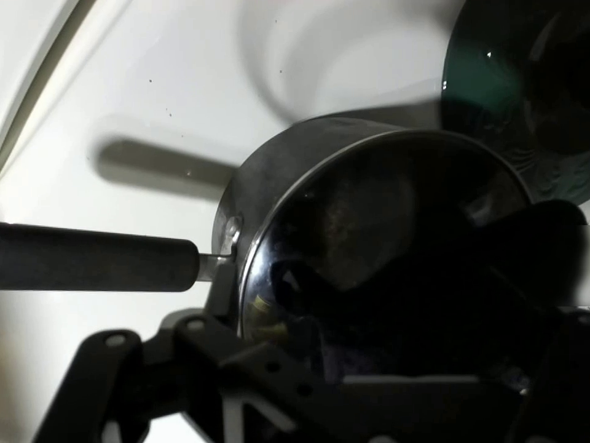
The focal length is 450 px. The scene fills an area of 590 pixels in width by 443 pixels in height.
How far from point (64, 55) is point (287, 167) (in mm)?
165

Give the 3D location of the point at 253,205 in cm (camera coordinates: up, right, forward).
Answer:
(0.9, -2.4, 25.5)

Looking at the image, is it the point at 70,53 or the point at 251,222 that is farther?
the point at 70,53

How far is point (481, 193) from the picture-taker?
11.09 inches

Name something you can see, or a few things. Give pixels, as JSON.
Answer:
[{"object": "glass lid", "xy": [353, 202]}]

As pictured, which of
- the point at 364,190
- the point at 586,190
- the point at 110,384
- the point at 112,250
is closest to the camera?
the point at 110,384

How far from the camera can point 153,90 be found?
0.992 ft

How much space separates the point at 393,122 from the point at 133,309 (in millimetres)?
248

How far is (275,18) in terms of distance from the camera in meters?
0.31

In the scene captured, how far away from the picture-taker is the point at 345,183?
1.178 ft

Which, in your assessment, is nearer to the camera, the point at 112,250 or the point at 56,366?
the point at 112,250

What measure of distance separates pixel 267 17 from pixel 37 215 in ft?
0.68

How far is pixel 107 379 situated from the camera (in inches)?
3.60

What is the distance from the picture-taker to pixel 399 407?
88 millimetres

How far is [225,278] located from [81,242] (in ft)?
0.28

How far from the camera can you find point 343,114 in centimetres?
34.7

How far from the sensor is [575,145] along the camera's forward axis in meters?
0.40

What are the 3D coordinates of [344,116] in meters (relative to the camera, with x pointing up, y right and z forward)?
(0.080, 0.038, 0.348)
